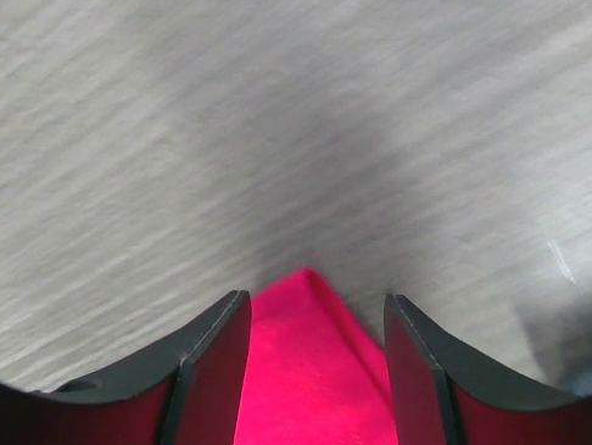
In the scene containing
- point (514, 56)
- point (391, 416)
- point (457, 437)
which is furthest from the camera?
point (391, 416)

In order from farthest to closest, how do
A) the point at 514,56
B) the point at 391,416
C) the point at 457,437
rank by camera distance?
1. the point at 391,416
2. the point at 514,56
3. the point at 457,437

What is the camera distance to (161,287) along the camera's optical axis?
0.556ft

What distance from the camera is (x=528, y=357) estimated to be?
14.3 cm

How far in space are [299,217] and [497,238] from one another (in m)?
0.06

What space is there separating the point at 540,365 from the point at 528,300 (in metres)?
0.02

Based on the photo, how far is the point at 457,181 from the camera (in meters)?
0.14

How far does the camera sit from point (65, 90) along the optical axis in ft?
0.55

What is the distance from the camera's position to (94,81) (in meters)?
0.17

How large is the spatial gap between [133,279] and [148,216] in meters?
0.02

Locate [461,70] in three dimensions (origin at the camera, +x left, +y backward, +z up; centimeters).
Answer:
(-4.8, -13.8, 4.4)

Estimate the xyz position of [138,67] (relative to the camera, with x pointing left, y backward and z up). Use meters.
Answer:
(0.051, -0.161, 0.050)

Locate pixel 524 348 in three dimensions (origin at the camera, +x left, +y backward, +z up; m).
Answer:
(-0.071, -0.143, -0.039)

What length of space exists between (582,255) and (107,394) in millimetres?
132

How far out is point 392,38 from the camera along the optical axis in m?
0.14

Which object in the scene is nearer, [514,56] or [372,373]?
[514,56]

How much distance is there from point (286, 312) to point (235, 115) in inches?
2.61

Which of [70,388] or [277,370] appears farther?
[277,370]

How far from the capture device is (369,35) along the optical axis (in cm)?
14.3

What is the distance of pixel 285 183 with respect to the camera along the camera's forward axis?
0.15m

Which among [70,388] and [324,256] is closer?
[70,388]

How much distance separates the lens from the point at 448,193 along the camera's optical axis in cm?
14.3

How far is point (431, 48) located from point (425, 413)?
10.2 centimetres
